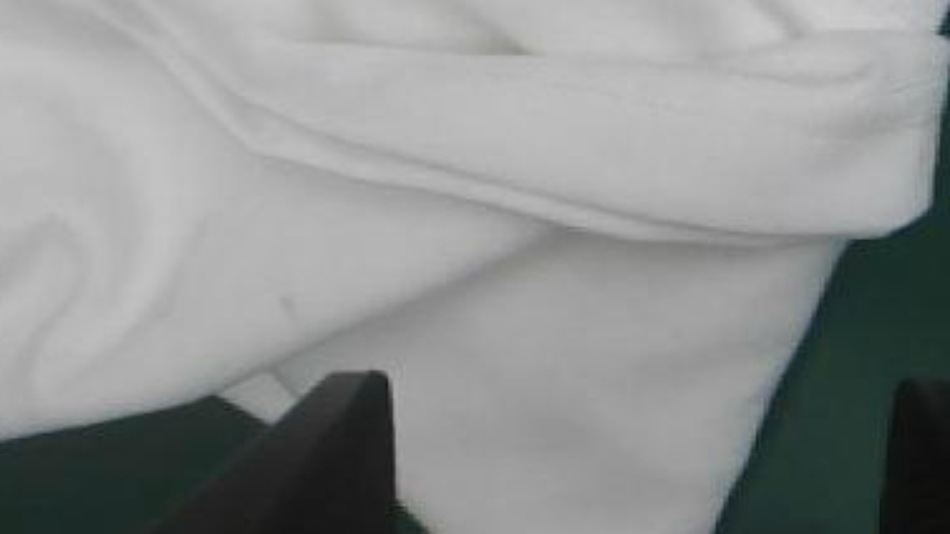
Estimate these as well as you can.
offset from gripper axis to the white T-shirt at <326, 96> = left 5.0 cm; up 0.8 cm
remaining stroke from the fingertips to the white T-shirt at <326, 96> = 8.9 cm
